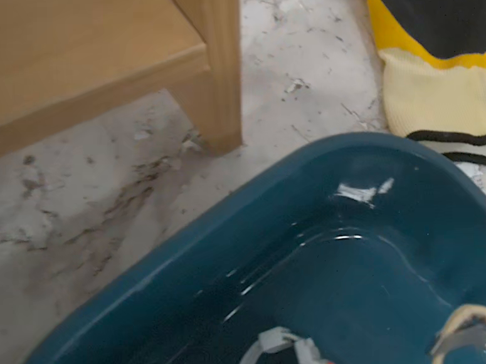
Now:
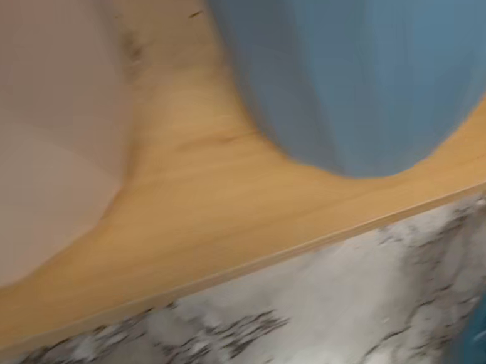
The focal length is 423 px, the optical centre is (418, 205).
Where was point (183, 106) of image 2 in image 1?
out of view
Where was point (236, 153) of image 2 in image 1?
out of view
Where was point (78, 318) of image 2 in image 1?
out of view
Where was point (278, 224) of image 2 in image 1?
out of view
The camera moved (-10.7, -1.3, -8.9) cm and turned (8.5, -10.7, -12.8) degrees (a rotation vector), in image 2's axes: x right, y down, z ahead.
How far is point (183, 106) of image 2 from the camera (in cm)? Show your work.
Match in image 1: out of view, so can't triangulate
Estimated depth ≈ 18.3 cm
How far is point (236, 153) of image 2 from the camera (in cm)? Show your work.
Match in image 1: out of view, so can't triangulate
Estimated depth ≈ 18.2 cm
